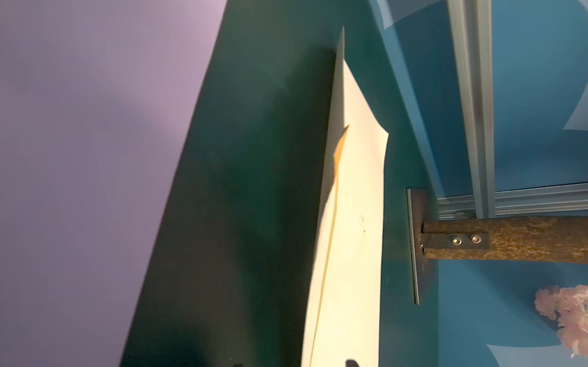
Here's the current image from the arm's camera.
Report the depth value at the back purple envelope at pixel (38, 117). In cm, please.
The back purple envelope at pixel (38, 117) sits about 6.3 cm away.

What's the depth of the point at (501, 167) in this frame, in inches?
That's 18.6 in.

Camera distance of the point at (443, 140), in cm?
Around 41.7 cm.

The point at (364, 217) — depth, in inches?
Roughly 8.2 in.

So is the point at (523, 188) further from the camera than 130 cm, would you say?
no

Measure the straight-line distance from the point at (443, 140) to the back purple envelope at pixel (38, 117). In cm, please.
They're about 45.5 cm apart.

